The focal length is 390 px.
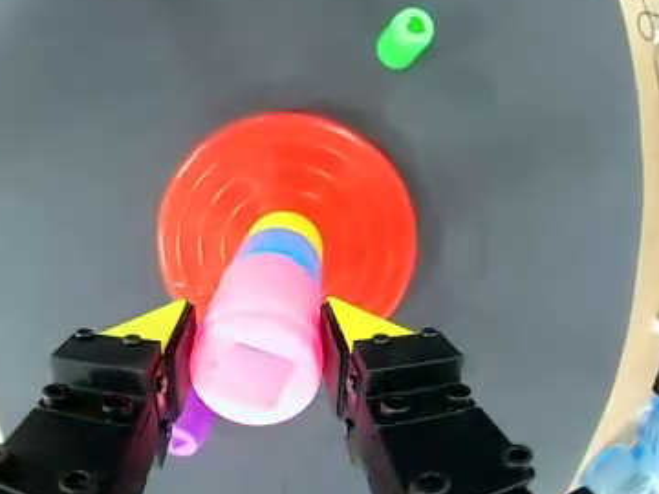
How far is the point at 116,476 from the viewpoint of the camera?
48 millimetres

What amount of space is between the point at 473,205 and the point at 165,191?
0.712 feet

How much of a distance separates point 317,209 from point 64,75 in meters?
0.225

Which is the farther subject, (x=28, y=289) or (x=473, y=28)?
(x=28, y=289)

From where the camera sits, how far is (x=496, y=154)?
25.4 cm

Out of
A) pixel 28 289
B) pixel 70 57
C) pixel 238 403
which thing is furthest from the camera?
pixel 28 289

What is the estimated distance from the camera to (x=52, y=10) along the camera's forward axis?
0.704 feet

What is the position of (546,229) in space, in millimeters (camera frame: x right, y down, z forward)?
(168, -5, 267)

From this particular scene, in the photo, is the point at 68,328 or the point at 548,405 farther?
the point at 548,405

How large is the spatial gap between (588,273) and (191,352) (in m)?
0.313

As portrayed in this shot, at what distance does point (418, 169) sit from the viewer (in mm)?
254

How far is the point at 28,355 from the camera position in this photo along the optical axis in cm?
28.4

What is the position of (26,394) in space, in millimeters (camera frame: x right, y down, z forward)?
(-300, 178, 295)

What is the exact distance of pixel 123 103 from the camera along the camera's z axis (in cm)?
23.7

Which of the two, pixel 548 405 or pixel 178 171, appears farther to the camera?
pixel 548 405

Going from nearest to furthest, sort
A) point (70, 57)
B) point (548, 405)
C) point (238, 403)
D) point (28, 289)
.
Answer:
point (238, 403)
point (70, 57)
point (28, 289)
point (548, 405)

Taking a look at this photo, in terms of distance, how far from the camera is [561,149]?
0.832 ft

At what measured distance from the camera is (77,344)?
2.92 inches

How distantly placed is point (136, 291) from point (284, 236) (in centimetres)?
16.4

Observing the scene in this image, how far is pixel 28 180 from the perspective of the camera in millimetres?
247

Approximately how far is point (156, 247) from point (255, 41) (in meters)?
0.164

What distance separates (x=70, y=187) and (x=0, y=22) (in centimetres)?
18.6

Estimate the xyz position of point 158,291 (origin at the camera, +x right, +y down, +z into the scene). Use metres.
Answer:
(-0.125, 0.037, 0.269)
